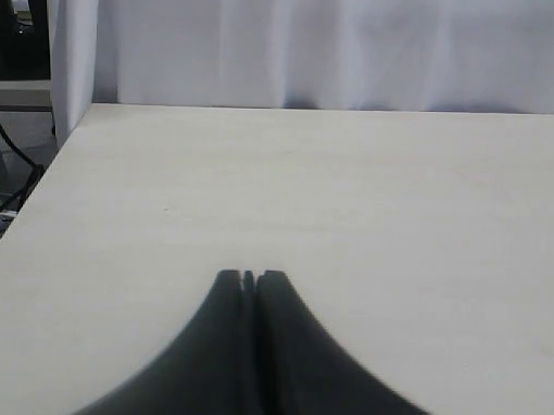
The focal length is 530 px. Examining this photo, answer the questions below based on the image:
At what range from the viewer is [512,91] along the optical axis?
0.66m

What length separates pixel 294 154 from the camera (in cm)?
57.6

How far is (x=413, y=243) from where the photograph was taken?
449 mm

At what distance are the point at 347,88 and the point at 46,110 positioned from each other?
0.41 metres

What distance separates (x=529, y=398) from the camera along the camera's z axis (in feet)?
1.05

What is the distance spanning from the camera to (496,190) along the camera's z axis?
1.709 ft

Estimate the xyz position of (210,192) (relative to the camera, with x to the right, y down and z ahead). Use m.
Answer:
(-0.064, -0.014, 0.509)

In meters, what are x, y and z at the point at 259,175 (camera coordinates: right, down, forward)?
(-0.018, -0.032, 0.537)

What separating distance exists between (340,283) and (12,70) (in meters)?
0.60

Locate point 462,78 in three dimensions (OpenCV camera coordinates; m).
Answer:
(0.223, -0.156, 0.653)

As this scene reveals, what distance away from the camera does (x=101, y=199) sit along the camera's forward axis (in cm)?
49.7

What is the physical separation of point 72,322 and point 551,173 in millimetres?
470

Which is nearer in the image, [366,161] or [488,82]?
[366,161]

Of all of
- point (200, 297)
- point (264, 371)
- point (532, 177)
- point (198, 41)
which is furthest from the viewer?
point (198, 41)

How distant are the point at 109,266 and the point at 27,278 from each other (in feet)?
0.20

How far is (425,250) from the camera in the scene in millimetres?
440

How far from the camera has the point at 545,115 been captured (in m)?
0.67

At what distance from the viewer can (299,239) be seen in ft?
1.48

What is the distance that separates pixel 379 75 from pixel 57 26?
0.38 metres

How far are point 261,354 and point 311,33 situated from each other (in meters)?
0.58

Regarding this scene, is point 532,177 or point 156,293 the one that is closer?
point 156,293

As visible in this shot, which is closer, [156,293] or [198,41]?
[156,293]

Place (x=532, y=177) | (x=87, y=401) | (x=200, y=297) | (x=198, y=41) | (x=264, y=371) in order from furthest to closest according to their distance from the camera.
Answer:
(x=198, y=41) > (x=532, y=177) > (x=200, y=297) > (x=87, y=401) > (x=264, y=371)
